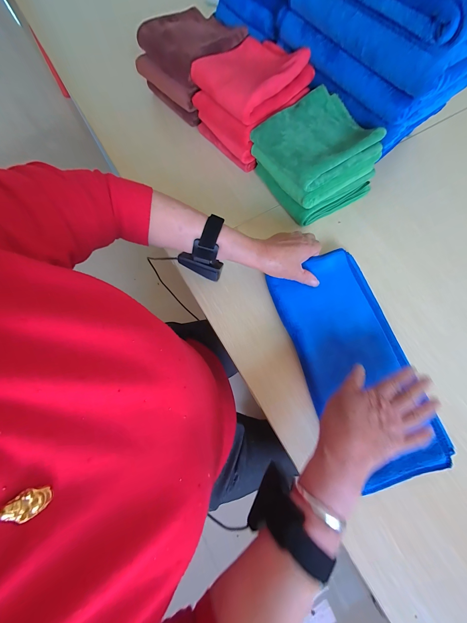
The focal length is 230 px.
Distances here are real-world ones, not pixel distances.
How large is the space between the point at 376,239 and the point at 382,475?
385 mm

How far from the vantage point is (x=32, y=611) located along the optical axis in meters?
0.110

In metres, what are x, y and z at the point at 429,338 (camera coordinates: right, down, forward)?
(0.324, 0.044, 0.387)

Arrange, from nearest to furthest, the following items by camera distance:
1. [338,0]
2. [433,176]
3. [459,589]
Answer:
1. [459,589]
2. [338,0]
3. [433,176]

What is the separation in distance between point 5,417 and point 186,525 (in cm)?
14.9

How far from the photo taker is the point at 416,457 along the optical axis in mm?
309

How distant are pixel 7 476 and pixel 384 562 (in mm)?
427

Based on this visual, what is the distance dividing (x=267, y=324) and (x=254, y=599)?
0.974 feet

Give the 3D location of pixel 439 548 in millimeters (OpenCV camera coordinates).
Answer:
(269, 308, 302)

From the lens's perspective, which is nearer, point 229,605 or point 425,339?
point 229,605

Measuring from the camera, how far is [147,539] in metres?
0.153

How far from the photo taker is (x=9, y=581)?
0.109 metres

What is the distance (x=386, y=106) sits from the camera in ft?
1.242

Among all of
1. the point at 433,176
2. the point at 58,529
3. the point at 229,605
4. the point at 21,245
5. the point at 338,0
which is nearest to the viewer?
the point at 58,529

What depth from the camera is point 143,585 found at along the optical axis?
5.90 inches

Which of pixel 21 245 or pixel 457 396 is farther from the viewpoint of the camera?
pixel 457 396

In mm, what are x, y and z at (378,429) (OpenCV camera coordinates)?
(162, 131, 260)

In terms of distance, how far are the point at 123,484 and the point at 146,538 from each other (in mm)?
36

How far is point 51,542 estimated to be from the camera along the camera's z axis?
0.410ft

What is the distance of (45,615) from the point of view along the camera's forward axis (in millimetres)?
111

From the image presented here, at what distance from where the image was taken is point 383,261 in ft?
1.414

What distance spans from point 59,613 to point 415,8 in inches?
25.31

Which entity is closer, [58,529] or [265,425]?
[58,529]
